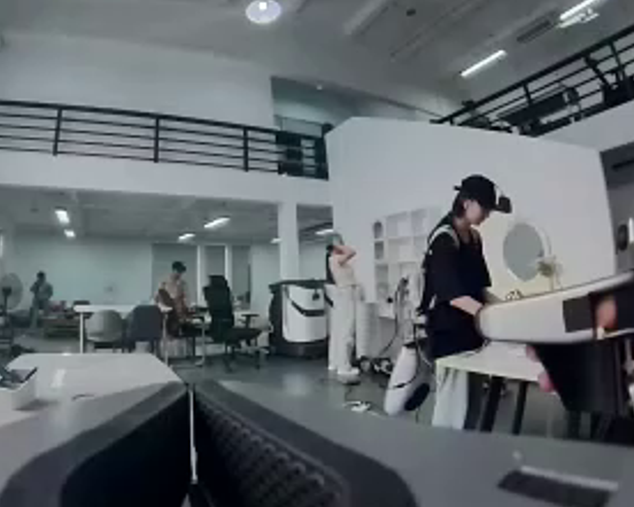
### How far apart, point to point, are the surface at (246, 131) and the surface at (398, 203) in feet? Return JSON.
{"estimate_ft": 8.6}

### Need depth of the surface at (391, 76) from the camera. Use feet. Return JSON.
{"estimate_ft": 25.0}

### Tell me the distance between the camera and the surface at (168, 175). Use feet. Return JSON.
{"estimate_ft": 14.9}

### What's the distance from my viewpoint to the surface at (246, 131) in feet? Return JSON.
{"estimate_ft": 17.8}

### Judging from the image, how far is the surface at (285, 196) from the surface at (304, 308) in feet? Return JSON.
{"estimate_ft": 6.1}

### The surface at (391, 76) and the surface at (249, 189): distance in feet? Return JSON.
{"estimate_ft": 15.5}

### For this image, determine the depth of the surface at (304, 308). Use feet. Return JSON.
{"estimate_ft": 15.7}

